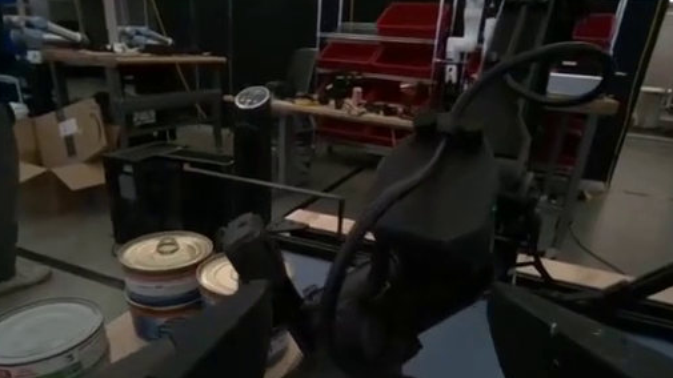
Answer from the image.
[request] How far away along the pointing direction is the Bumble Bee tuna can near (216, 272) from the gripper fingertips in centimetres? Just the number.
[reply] 25.3
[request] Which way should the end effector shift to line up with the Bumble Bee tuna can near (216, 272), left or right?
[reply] left
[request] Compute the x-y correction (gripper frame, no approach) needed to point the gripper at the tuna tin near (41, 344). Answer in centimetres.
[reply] left by 23.4 / down by 12.9
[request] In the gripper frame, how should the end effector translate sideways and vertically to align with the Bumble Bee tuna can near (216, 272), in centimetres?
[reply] left by 12.8 / down by 11.1
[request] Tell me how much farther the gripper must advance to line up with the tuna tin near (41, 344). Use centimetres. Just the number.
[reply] 16.7
